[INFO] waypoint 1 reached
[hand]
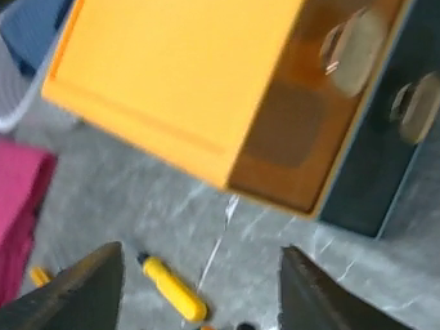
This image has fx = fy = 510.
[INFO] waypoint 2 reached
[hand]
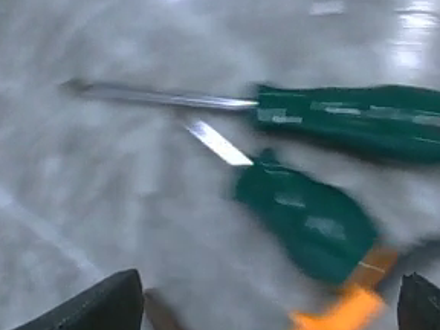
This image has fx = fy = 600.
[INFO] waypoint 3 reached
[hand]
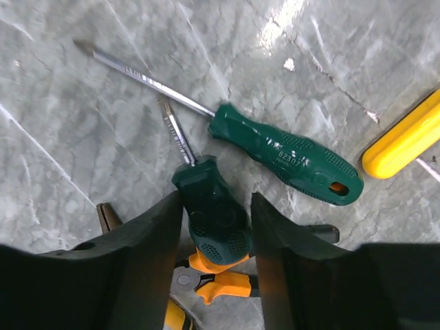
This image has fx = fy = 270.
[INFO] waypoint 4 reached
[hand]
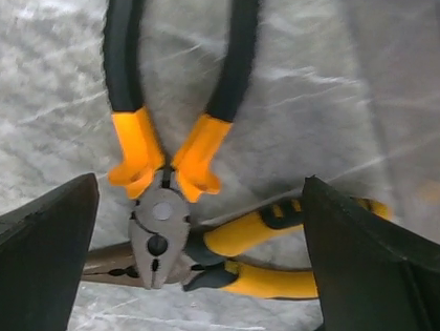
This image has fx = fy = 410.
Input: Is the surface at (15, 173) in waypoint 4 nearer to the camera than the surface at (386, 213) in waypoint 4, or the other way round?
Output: surface at (15, 173) in waypoint 4
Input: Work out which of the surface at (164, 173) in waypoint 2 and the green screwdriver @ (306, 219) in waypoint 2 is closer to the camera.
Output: green screwdriver @ (306, 219) in waypoint 2
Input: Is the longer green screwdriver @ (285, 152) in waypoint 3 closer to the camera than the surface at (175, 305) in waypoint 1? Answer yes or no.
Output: yes
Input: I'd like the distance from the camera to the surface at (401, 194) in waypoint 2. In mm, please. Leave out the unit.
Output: 229
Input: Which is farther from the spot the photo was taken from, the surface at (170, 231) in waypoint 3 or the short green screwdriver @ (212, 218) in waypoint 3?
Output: short green screwdriver @ (212, 218) in waypoint 3
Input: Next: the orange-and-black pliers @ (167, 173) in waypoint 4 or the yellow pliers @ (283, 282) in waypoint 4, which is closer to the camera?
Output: orange-and-black pliers
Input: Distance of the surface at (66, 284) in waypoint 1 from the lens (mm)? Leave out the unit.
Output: 106
